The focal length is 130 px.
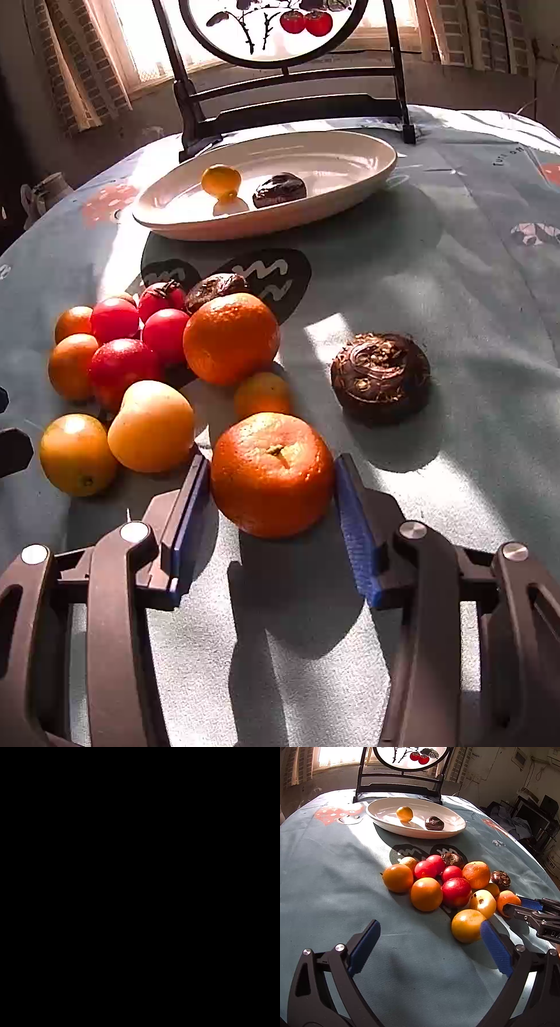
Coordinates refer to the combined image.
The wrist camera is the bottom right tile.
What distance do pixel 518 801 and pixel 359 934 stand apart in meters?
1.867

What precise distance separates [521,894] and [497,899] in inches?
3.93

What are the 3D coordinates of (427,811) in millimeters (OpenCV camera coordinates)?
(22, -243, 374)

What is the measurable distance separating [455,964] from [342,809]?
1.449 feet

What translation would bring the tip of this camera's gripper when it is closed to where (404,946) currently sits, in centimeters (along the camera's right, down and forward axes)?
(-2.7, 3.0, -0.5)

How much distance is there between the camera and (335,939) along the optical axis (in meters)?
0.110

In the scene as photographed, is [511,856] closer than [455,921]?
No

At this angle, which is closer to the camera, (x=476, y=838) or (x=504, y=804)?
(x=476, y=838)

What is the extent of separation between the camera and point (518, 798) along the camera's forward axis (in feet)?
3.253

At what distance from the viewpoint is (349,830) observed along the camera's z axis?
23.3 centimetres

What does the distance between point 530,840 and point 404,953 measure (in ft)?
4.249

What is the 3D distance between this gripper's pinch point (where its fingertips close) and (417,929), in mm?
23

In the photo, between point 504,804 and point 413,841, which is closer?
point 413,841

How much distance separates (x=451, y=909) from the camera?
166 mm

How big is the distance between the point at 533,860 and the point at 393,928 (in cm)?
54.1

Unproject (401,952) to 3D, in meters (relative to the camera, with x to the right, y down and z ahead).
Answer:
(-0.020, 0.066, 0.121)

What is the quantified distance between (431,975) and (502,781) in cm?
178.2

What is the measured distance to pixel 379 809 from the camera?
30.2cm

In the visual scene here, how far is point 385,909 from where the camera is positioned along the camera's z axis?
0.148 m

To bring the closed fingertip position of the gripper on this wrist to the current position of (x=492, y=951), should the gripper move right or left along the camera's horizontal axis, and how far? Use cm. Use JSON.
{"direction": "right", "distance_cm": 4.4}

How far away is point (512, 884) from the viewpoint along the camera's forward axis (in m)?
0.229

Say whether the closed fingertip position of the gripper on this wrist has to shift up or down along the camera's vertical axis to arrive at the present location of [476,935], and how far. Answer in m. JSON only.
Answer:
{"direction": "down", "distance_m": 0.019}

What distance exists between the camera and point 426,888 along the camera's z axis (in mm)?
138

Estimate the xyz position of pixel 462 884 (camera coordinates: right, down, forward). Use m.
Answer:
(0.050, -0.003, 0.150)

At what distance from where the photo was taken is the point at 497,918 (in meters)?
0.170

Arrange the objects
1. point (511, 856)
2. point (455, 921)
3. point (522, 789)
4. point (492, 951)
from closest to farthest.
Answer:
point (492, 951)
point (455, 921)
point (511, 856)
point (522, 789)

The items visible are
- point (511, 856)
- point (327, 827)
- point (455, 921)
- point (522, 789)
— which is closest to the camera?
point (455, 921)
